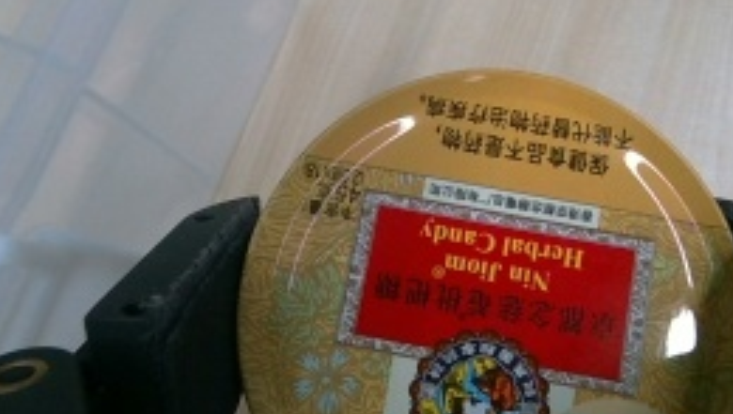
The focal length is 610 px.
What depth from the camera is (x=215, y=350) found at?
8.1 cm

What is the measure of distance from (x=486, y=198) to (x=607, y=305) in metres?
0.02

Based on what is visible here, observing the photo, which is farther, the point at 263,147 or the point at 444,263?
the point at 263,147

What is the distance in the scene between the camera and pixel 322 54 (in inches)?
8.39

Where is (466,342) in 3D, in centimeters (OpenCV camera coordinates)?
(1.3, 1.7, 7.8)

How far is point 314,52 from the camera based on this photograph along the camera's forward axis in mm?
214

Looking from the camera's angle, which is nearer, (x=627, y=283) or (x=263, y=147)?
(x=627, y=283)

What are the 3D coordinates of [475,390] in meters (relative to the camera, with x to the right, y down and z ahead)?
(0.014, 0.023, 0.077)

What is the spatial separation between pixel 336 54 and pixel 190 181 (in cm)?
6.5

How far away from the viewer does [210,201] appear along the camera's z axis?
20.7 centimetres

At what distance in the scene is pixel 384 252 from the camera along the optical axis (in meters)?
0.08

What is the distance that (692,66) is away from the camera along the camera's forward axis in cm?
20.1

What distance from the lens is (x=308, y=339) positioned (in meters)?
0.08

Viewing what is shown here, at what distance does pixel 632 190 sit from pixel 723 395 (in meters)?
0.03

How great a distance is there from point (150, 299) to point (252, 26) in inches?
6.44

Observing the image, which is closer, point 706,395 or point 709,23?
point 706,395

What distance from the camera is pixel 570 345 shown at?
77 millimetres

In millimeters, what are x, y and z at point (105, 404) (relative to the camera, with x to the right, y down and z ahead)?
(-28, 22, 70)

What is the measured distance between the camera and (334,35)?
8.43 inches
